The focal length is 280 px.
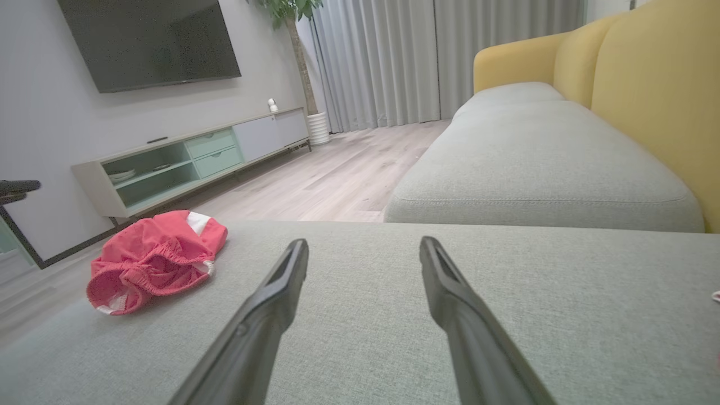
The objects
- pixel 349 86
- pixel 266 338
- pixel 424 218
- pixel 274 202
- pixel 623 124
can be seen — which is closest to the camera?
pixel 266 338

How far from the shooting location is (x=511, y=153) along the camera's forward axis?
0.638 metres

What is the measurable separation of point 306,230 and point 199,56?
256.6 cm

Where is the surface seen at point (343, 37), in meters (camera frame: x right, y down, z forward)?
(-0.207, -2.414, 3.529)

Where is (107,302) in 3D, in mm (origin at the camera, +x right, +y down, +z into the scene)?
(-316, 97, 336)

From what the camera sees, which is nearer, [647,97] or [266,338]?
[266,338]

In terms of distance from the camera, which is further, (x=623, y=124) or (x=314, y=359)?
(x=623, y=124)

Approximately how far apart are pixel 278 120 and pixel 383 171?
1.385 meters

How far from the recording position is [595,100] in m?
1.107

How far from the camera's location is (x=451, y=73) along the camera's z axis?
127.47 inches

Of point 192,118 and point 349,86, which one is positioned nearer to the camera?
point 192,118

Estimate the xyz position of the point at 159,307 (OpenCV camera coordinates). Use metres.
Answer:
(-0.248, 0.102, 0.337)

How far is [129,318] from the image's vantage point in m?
0.335

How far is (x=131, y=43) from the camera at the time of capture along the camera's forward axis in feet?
5.932

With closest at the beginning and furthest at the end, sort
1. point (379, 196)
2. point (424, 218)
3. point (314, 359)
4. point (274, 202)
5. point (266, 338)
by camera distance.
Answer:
point (266, 338)
point (314, 359)
point (424, 218)
point (379, 196)
point (274, 202)

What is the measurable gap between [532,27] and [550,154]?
3.155m

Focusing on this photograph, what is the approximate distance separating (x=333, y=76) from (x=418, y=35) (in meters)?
1.237

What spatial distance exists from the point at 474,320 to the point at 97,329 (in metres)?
0.449

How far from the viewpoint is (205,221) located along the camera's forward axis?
1.523 ft

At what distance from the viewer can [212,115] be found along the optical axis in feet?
8.190

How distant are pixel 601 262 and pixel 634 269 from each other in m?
0.025

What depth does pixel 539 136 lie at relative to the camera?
2.366 feet

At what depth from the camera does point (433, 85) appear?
132.49 inches
